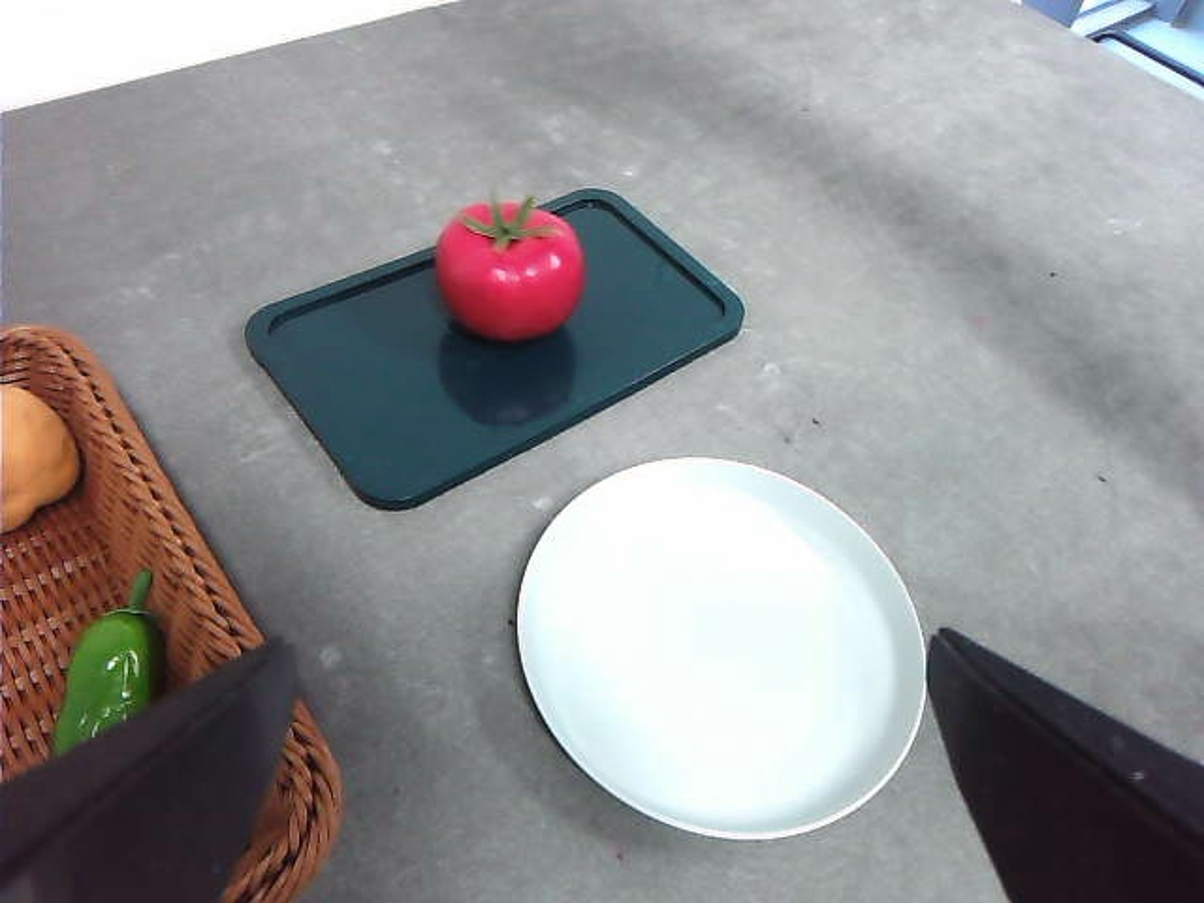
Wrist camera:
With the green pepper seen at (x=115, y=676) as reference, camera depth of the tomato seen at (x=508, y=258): farther.
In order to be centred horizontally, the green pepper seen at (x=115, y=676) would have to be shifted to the right.
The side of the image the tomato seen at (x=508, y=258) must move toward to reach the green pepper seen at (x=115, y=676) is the left.
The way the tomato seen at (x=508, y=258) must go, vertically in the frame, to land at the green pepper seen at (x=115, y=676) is down.
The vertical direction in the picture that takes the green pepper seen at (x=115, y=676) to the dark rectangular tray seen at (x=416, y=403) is up.
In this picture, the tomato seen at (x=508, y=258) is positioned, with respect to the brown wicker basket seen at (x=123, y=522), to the right.
